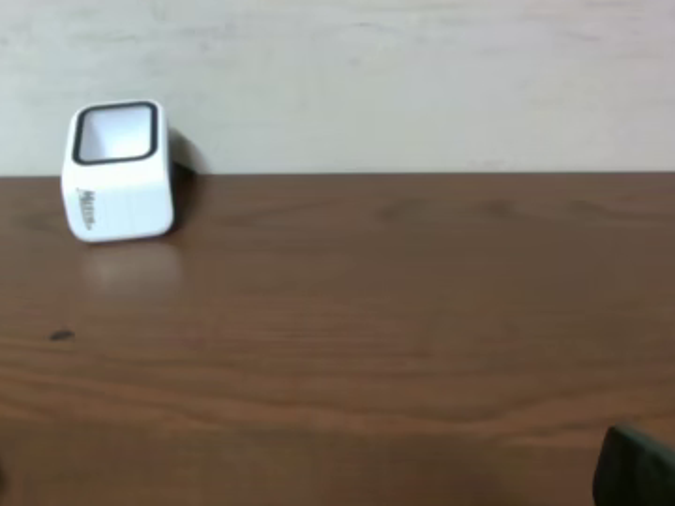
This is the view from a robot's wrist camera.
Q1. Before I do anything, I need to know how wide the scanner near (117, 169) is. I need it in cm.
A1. 9 centimeters.

